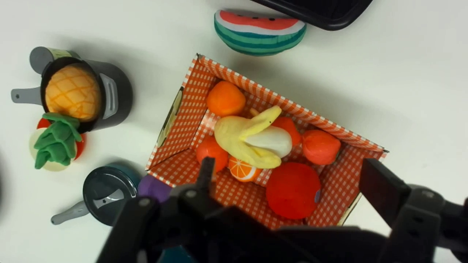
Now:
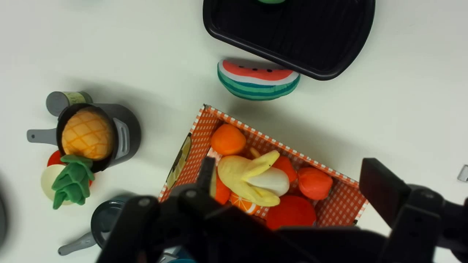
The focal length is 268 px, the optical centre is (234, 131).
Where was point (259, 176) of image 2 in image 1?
[258, 135]
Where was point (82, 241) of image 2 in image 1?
[74, 209]
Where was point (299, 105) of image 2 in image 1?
[305, 61]
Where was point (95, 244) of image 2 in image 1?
[88, 213]
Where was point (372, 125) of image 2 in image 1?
[386, 83]
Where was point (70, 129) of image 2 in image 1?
[53, 85]
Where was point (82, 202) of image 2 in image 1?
[67, 163]
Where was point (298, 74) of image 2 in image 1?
[304, 24]
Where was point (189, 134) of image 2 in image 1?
[181, 88]
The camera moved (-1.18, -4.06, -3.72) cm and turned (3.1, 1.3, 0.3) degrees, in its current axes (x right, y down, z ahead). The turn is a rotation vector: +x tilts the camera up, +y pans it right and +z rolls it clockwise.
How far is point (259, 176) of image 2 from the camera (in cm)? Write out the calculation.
Match in image 1: (258, 135)
Lens distortion: small
Corrected for the turn = (258, 135) rotated by (-3.1, -1.3, -0.3) degrees = (252, 149)
Disparity in y = 149 - 176 = -27 px
Pixels from centre = 149 - 131 = 18 px
Depth = (focal length · move down - pixels from centre · move ahead) / disparity = (268 · (-4.06) - 18 · (-3.72)) / (-27) = (-1088.08 - (-66.96)) / (-27) = -1021.12 / (-27) = 37.8 cm
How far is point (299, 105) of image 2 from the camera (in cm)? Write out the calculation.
Match in image 1: (305, 61)
Lens distortion: small
Corrected for the turn = (305, 61) rotated by (-3.1, -1.3, -0.3) degrees = (297, 76)
Disparity in y = 76 - 105 = -29 px
Pixels from centre = 76 - 131 = -55 px
Depth = (focal length · move down - pixels from centre · move ahead) / disparity = (268 · (-4.06) - (-55) · (-3.72)) / (-29) = (-1088.08 - 204.6) / (-29) = -1292.68 / (-29) = 44.6 cm
